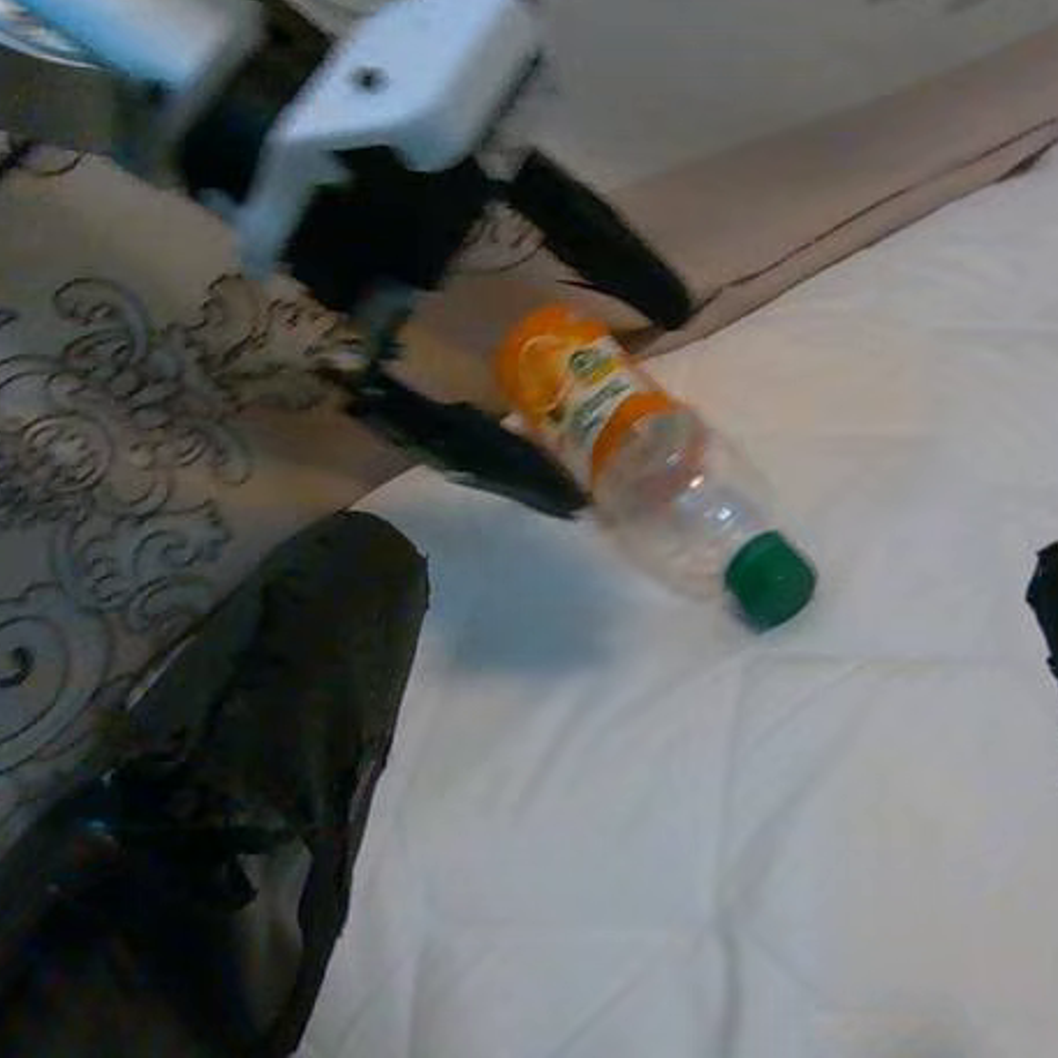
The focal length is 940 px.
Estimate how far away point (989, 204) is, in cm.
57.4
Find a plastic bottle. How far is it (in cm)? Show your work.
Position in the image: (679, 501)
Endpoints: (602, 523), (702, 424)
Span in pixels = √((702 − 602)² + (523 − 424)²) = 141 px
Physical span ≈ 5.8 cm
Distance from the camera = focal length × physical span / span in pixels = 940 × 5.8 / 141 = 38.7 cm
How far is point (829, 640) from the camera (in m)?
0.329
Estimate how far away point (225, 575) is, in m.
0.389
